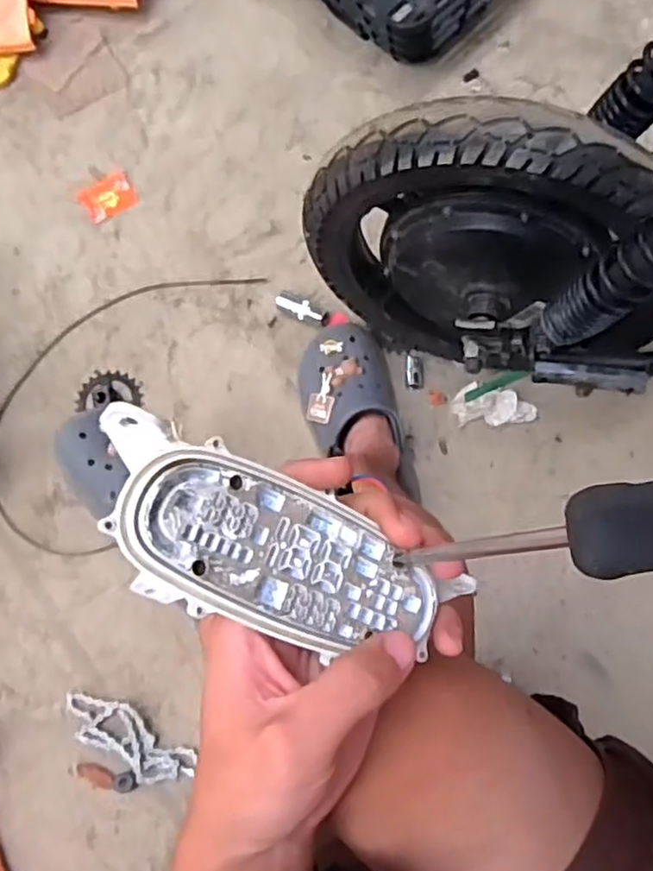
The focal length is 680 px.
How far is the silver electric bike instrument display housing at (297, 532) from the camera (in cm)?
24.0
